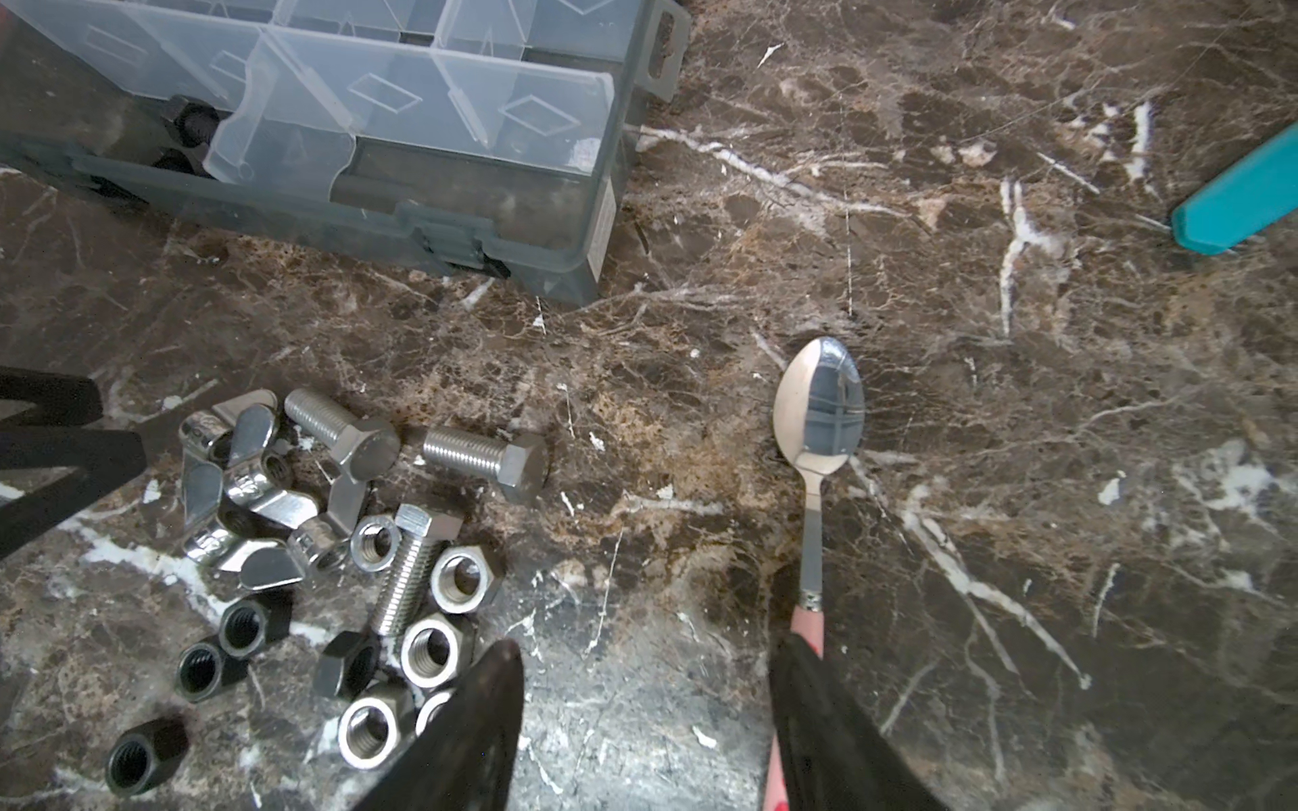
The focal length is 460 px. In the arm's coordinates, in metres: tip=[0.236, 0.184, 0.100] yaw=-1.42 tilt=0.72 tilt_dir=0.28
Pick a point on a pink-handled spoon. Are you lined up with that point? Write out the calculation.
Pink-handled spoon: pixel (819, 414)
Where the gripper would land if lowered straight down: (670, 593)
Error right in the image ≈ 0.058 m
Error up in the image ≈ 0.063 m
Image right, in the arm's axes = (cos(yaw), sin(yaw)) = (cos(-1.42), sin(-1.42)) = (0.150, -0.989)
Image up, in the arm's axes = (-sin(yaw), cos(yaw)) = (0.989, 0.150)
Move = error right × image right + error up × image up = 0.058 × (0.150, -0.989) + 0.063 × (0.989, 0.150) = (0.071, -0.048) m
Target = tip + move = (0.236, 0.184) + (0.071, -0.048) = (0.307, 0.136) m
Length of the move = √(0.071² + (-0.048)²) = 0.086 m
Lined up (within 0.02 m)? 0.086 ≥ 0.02, so no
